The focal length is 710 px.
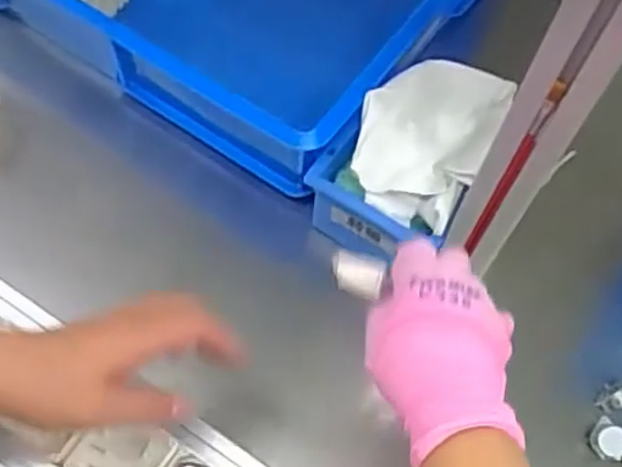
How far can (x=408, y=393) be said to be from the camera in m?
0.365

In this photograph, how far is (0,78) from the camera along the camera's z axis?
0.730 metres

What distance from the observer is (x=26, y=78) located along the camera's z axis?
2.482ft

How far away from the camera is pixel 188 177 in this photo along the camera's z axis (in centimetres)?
71.3

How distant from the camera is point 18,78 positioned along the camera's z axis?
75.9 centimetres

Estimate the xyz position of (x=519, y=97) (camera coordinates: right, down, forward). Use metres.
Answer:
(0.118, -0.074, 0.434)

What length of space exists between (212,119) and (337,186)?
0.528 ft

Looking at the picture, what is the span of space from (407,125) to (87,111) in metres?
0.339

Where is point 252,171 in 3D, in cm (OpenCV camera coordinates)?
(-5.6, -5.3, 67.9)

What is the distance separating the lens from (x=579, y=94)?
0.423 m

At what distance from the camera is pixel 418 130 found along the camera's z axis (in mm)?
586

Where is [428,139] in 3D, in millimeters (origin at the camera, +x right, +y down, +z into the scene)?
(89, -68, 578)

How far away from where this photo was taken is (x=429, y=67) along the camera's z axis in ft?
2.176

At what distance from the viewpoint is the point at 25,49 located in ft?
2.492

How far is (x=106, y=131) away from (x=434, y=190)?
1.160ft
